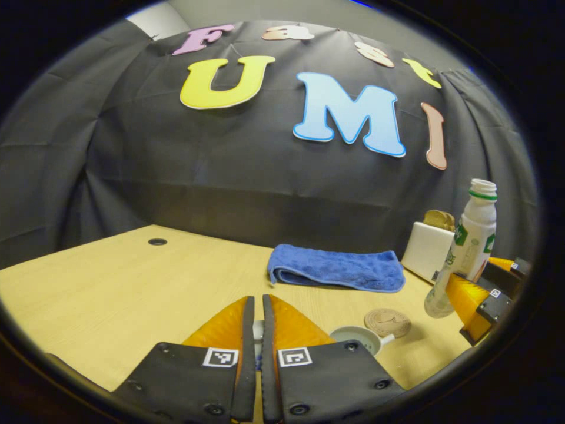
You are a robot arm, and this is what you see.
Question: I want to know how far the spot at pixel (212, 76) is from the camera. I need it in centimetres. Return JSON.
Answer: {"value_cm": 55.5}

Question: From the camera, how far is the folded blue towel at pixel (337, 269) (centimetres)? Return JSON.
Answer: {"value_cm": 44.1}

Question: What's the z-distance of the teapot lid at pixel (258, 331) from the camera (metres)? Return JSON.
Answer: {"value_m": 0.090}

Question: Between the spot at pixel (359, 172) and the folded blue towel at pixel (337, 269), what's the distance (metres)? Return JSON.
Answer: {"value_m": 0.383}

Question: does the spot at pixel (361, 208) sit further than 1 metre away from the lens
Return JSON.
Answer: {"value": false}

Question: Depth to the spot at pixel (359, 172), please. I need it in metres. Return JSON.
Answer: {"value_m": 0.617}

